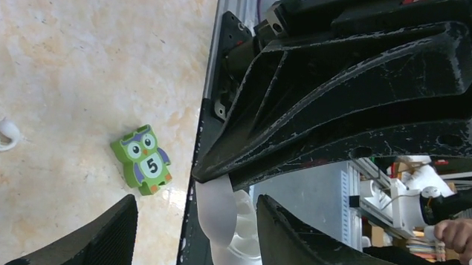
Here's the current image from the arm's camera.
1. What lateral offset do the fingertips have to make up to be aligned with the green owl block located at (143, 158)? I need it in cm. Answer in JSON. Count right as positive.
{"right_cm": -6.0}
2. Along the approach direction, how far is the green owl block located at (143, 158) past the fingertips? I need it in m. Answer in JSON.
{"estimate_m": 0.147}
